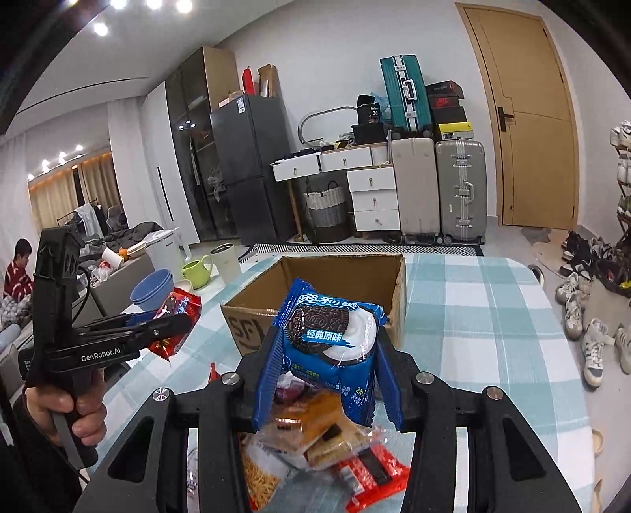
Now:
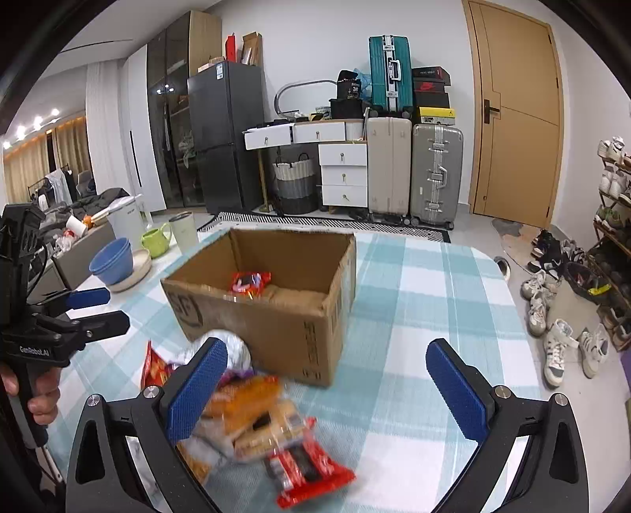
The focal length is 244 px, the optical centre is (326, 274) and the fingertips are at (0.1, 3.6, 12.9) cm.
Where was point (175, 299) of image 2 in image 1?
[236, 323]
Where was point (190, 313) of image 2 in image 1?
[252, 336]
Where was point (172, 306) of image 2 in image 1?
[232, 331]
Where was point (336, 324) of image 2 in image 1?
[398, 336]
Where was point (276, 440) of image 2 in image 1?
[349, 445]
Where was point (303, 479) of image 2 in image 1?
[373, 482]
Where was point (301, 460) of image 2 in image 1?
[371, 465]
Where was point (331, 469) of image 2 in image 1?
[400, 470]
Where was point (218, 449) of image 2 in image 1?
[288, 462]
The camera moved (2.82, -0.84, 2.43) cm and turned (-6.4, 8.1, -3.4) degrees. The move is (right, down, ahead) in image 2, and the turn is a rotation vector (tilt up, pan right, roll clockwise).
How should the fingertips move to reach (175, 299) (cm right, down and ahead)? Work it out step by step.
In image 1: (236, 323)
Lens distortion: too large to triangulate
Depth: about 27.0 cm
Right of the camera: about -19.5 cm
Down from the camera: about 3.2 cm
From the fingertips = (right, down, depth) - fingertips = (-19.5, 3.2, 27.0) - (0.1, 3.6, 12.9) = (-19.6, -0.4, 14.1) cm
Between the fingers? no
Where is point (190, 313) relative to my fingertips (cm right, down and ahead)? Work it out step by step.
In image 1: (252, 336)
Lens distortion: too large to triangulate
Depth: about 27.6 cm
Right of the camera: about -17.5 cm
Down from the camera: about 5.0 cm
From the fingertips = (right, down, depth) - fingertips = (-17.5, 5.0, 27.6) - (0.1, 3.6, 12.9) = (-17.6, 1.4, 14.7) cm
Between the fingers? no
